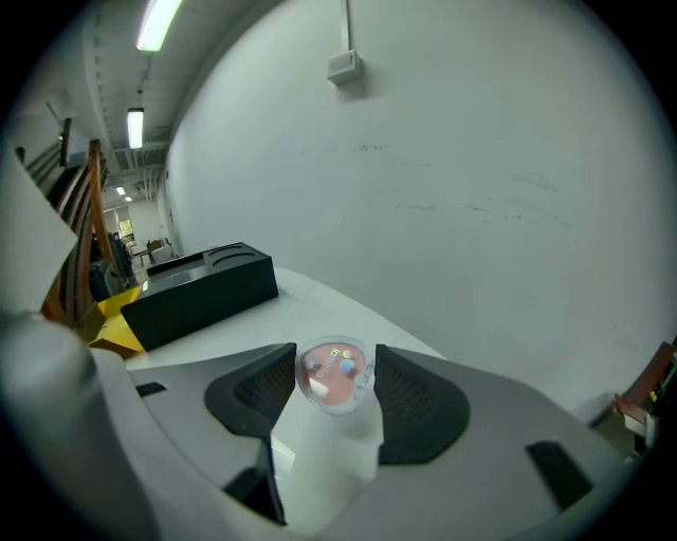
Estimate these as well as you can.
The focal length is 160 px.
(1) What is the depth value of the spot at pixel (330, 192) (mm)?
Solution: Around 457 millimeters
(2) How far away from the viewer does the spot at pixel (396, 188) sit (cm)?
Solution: Around 36.6 centimeters
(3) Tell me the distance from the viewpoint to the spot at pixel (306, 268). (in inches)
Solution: Around 24.1 inches
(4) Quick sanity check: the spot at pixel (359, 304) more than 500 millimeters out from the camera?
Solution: No
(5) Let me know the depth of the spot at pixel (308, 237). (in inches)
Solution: Around 22.0 inches
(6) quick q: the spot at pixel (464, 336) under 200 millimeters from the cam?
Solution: No
